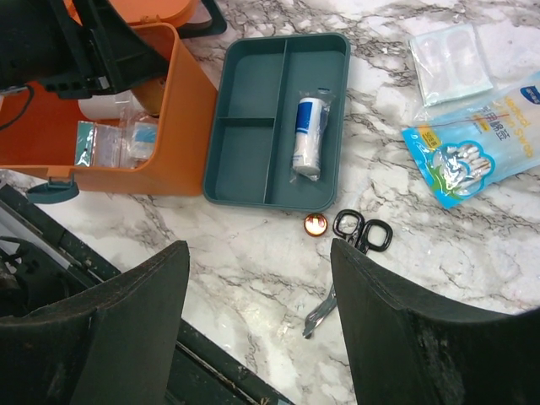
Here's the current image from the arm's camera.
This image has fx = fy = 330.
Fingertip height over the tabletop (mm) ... 228
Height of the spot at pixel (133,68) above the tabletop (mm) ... 139
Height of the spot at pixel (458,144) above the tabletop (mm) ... 15
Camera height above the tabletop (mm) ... 370
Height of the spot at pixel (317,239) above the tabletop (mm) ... 0
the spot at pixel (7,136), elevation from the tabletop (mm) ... 111
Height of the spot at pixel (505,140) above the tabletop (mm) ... 16
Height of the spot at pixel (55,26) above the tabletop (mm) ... 212
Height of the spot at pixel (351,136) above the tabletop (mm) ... 0
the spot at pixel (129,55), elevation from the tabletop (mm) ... 147
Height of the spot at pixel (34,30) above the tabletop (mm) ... 222
